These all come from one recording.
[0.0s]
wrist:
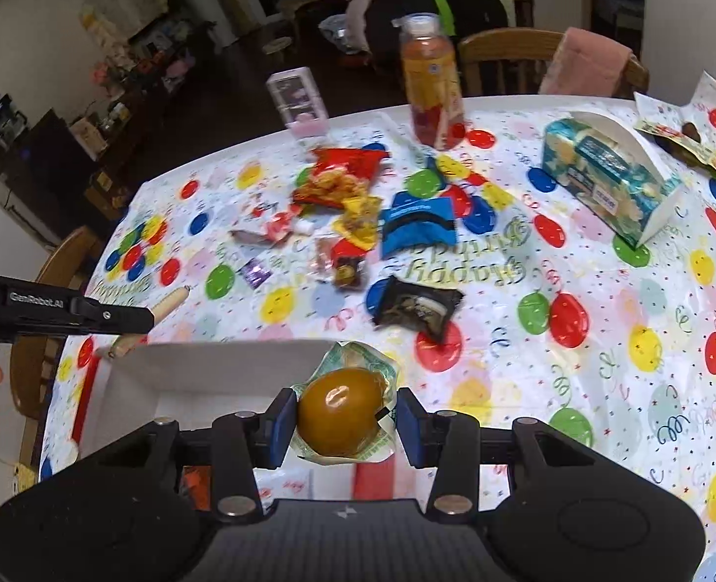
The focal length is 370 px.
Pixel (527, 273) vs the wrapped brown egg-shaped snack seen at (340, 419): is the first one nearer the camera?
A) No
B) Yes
A

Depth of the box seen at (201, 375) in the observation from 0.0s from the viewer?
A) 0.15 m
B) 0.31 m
B

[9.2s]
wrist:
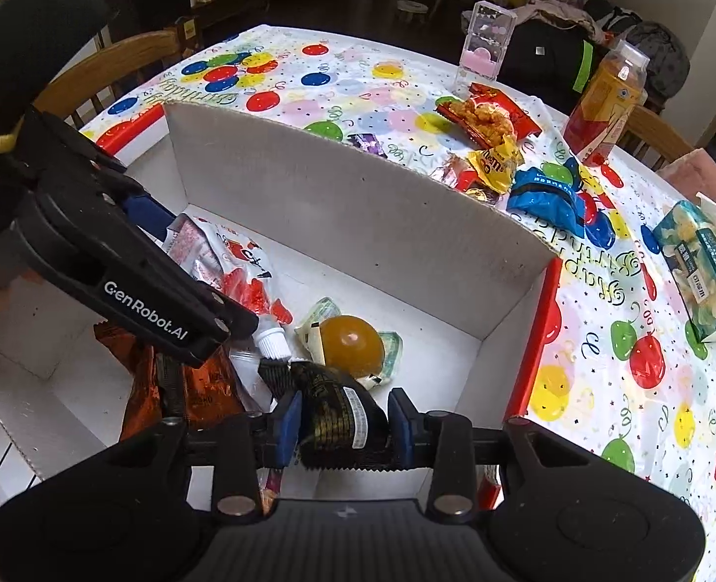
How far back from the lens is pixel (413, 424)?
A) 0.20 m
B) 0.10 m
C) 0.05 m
B

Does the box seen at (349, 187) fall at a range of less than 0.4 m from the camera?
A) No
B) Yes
B

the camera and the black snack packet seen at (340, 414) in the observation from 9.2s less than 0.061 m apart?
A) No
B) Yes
A

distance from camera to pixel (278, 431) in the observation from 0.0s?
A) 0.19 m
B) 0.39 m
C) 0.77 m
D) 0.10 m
D

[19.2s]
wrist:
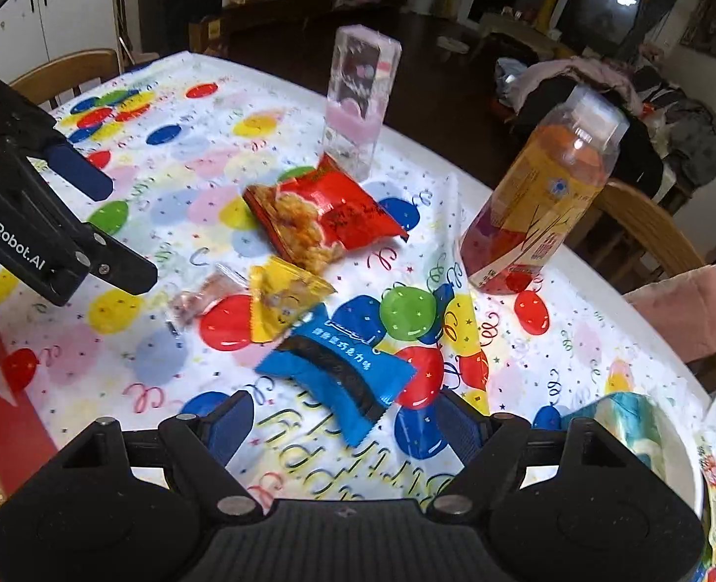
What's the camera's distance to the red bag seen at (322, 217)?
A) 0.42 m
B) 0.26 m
B

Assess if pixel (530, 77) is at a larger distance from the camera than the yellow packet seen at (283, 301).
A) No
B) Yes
B

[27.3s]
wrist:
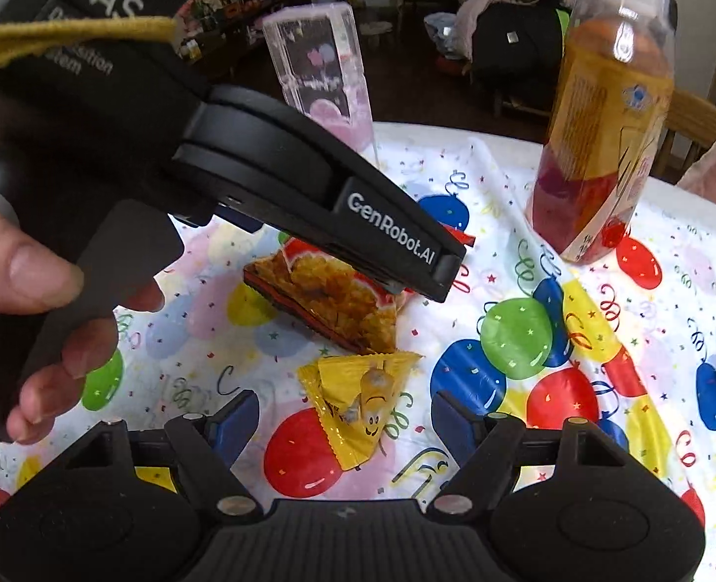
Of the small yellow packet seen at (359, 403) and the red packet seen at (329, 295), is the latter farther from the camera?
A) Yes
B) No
A

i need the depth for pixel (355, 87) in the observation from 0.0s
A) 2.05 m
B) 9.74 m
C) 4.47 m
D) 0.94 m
A

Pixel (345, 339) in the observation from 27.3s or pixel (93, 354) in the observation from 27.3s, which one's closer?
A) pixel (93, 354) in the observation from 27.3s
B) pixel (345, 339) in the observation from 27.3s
A

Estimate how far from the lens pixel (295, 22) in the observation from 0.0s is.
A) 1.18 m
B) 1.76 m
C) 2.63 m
C

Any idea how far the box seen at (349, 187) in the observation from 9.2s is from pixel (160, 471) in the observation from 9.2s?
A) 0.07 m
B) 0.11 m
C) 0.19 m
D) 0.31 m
C

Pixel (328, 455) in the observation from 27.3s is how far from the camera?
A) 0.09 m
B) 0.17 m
B

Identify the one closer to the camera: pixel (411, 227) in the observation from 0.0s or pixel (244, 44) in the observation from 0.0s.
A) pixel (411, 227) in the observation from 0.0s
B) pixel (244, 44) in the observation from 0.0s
A

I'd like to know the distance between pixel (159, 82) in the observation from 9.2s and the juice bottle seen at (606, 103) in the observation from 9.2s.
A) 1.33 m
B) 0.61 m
B

